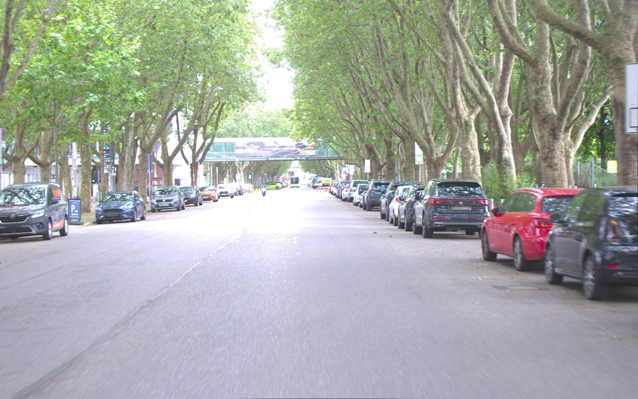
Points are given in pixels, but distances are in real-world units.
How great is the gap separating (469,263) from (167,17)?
1672 inches

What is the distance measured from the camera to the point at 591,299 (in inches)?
590

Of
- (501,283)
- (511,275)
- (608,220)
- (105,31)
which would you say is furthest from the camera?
(105,31)

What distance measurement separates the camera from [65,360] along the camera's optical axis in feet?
32.2

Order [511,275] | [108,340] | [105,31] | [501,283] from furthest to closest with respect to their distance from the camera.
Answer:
[105,31], [511,275], [501,283], [108,340]

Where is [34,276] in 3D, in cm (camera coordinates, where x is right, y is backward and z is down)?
(-494, -1989, 141)

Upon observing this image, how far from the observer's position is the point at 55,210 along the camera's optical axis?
34.1m

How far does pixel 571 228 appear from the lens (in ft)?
53.7

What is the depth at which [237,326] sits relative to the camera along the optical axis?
1226 centimetres

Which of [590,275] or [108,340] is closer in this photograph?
[108,340]

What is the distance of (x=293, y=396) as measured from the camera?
807 cm

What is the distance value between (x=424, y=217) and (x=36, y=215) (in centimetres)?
1155

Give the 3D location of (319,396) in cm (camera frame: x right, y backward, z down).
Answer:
(2, -809, 142)

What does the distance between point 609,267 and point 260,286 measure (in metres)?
5.15

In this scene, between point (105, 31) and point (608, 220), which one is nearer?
point (608, 220)

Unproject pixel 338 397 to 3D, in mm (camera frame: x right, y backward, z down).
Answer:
(150, -8089, 1427)

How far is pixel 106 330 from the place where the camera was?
473 inches

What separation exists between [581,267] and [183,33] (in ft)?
188

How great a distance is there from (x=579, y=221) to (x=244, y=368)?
8.26m

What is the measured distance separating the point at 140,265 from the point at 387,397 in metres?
14.3

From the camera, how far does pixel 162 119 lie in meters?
79.0

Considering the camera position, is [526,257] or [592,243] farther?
[526,257]

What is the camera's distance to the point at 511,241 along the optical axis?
20.7 meters
